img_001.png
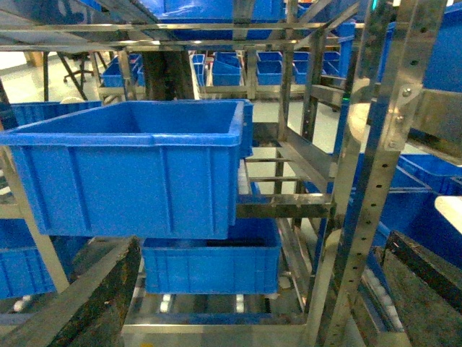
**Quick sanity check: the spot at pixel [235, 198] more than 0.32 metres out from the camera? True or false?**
true

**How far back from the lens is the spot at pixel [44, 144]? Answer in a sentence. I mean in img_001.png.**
The depth is 0.408 metres.

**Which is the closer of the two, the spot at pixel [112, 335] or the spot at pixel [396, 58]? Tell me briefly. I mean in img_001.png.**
Closer: the spot at pixel [112, 335]

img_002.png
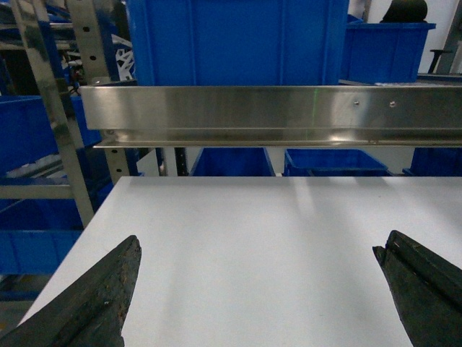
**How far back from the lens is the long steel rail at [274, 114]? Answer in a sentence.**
It's roughly 0.469 metres from the lens.

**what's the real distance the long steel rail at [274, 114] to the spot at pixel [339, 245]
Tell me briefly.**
Close to 0.221 metres.

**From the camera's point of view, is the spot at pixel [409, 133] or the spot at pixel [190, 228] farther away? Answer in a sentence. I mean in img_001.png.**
The spot at pixel [409, 133] sits farther back.

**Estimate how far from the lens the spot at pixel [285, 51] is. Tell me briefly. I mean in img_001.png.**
Approximately 1.115 metres.

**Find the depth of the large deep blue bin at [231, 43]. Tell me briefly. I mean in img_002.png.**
Somewhere near 0.442 metres.

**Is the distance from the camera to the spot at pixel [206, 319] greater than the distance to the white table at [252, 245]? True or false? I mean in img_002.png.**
false

